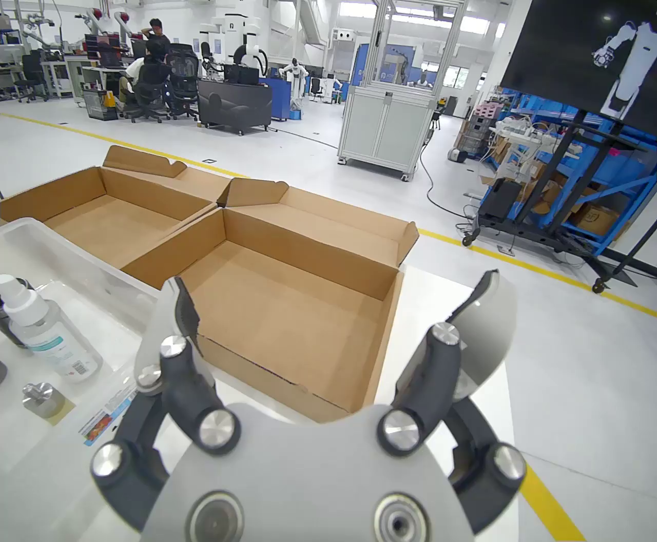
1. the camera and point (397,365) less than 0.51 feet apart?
no
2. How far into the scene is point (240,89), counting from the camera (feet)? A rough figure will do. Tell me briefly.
The camera is 11 feet from point (240,89).
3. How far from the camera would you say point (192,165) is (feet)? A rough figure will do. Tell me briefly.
That's 8 feet.
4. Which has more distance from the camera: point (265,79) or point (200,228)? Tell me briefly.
It would be point (265,79).
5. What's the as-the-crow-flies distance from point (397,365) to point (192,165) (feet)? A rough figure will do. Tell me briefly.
I get 9 feet.
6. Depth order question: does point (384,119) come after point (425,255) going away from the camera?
yes
